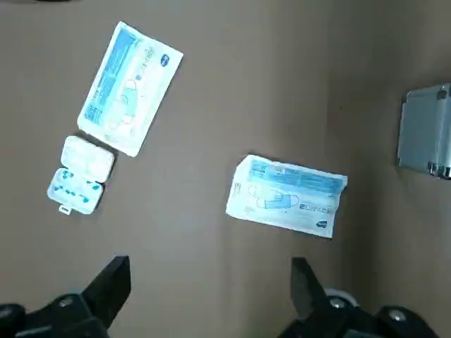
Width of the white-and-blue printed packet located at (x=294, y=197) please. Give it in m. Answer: 0.140 m
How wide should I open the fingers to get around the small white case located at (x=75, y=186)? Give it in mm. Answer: 108 mm
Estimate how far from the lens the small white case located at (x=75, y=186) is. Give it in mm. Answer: 622 mm
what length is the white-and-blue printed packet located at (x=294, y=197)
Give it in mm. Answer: 241 mm
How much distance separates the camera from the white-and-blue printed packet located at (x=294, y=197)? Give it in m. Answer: 0.599 m
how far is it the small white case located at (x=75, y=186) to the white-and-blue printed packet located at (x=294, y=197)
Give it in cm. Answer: 49.5 cm
